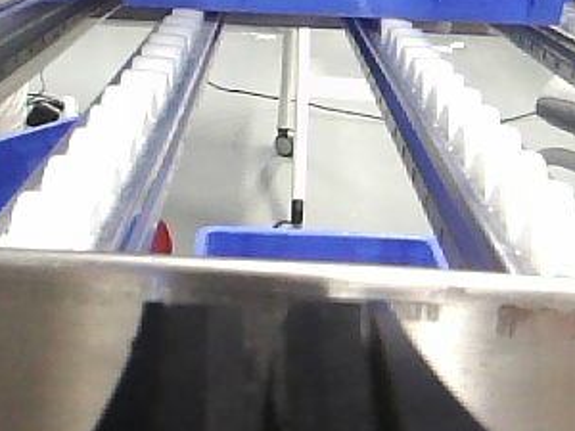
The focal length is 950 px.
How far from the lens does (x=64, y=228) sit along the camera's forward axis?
28.7 centimetres

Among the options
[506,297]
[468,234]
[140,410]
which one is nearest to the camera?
[140,410]

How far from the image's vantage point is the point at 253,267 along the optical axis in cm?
19.3

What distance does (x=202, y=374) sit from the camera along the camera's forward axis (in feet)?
0.31

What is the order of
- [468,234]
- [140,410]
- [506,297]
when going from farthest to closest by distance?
[468,234], [506,297], [140,410]

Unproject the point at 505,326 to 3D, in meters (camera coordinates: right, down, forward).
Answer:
(0.043, 0.022, 0.195)

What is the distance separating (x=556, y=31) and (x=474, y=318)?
0.54m

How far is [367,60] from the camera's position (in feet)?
2.18

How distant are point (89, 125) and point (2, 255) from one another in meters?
0.22

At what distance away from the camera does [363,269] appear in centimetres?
20.3

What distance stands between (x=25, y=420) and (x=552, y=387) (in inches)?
4.19

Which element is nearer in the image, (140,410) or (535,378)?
(140,410)

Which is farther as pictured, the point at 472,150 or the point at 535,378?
the point at 472,150

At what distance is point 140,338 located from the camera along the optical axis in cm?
10.4

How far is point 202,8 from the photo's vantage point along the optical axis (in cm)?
66.9

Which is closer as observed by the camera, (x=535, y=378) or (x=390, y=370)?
(x=390, y=370)

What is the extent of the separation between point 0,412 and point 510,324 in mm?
103

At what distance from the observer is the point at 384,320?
10.8 centimetres

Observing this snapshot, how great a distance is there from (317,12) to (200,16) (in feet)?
0.28

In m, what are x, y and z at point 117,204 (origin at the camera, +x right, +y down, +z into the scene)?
(-0.059, -0.004, 0.325)

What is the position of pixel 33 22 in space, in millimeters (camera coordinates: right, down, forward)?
(-149, -113, 539)

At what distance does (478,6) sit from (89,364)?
1.729ft

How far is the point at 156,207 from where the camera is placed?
0.36m
